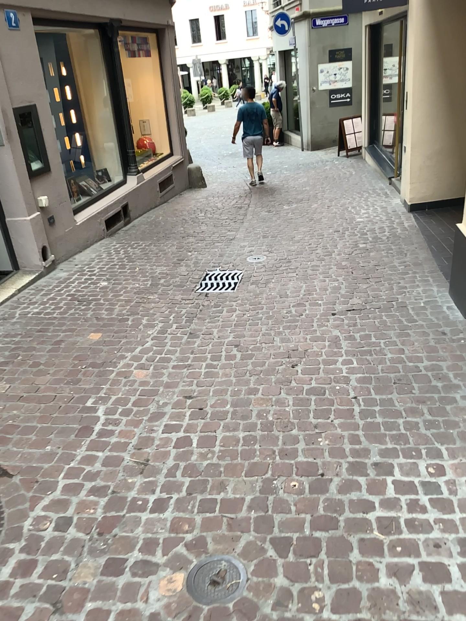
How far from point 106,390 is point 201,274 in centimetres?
209

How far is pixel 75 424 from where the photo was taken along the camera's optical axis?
2711 mm

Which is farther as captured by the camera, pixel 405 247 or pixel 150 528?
pixel 405 247

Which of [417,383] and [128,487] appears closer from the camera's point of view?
[128,487]

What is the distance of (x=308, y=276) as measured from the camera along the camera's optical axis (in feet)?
14.9

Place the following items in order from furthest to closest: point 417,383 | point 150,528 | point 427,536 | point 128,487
point 417,383
point 128,487
point 150,528
point 427,536

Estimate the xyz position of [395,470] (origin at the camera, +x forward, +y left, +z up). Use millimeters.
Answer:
(2156, -686, -700)

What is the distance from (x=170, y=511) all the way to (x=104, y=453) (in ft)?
1.78

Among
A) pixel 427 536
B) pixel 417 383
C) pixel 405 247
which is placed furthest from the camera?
pixel 405 247

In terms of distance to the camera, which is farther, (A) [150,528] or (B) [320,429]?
(B) [320,429]

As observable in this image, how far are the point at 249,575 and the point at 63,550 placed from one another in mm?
722

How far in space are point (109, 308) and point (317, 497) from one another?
267 centimetres

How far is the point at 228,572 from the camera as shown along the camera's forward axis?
1781 mm

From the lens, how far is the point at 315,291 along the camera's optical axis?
422cm

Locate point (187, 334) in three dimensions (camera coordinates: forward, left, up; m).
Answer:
(3.67, 0.32, -0.22)

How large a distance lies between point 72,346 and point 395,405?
7.18ft

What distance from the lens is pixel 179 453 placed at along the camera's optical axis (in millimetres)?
2428

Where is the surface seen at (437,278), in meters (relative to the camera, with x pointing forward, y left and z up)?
(4.18, -1.66, 0.20)

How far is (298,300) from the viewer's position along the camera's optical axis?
407 centimetres

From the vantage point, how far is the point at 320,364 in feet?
10.1

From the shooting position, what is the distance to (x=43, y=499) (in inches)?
86.6

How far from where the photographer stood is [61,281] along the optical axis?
4957mm

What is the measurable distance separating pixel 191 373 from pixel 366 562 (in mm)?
1629
